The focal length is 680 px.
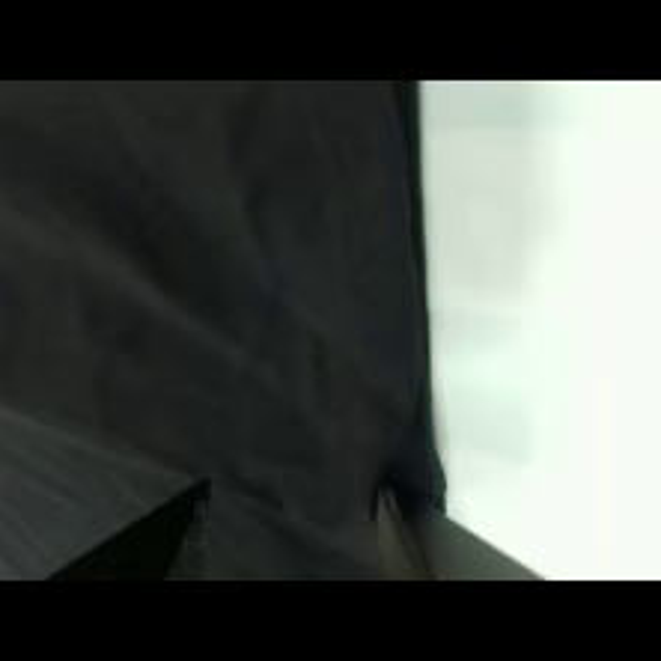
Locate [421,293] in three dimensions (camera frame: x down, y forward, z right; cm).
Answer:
(-0.9, 17.5, 2.3)

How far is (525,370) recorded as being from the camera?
6.76 inches

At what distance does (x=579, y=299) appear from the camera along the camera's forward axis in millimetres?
157

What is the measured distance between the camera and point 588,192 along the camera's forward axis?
145mm

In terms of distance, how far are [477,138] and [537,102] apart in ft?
0.044

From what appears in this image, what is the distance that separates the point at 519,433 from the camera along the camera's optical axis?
0.182 m

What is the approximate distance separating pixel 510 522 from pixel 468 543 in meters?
0.057

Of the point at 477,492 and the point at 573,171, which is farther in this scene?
the point at 477,492

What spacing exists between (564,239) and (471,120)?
0.032 m

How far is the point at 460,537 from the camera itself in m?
0.151

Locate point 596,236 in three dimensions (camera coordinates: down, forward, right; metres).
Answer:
(-0.020, 0.149, 0.056)

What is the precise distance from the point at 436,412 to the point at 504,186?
0.068 meters

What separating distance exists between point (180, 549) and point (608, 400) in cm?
10.7

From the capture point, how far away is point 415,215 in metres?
0.165

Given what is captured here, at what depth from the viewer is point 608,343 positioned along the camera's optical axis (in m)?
0.159

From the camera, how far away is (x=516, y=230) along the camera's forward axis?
0.509 feet

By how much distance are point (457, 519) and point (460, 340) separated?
2.53 inches

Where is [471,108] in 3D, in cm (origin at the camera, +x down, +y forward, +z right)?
(-4.6, 14.7, 2.9)

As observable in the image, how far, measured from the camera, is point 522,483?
0.624 feet
